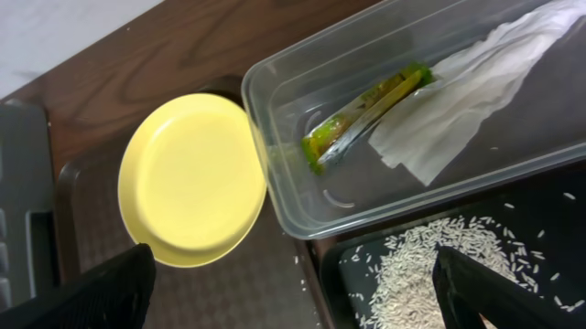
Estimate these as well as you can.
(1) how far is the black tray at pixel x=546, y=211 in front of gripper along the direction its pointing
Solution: about 4.9 inches
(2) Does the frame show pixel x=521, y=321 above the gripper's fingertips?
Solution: no
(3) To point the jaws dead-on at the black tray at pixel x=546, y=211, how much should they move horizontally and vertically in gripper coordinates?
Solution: 7.9 inches right and 2.4 inches down
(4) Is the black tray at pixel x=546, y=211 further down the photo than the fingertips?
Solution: no
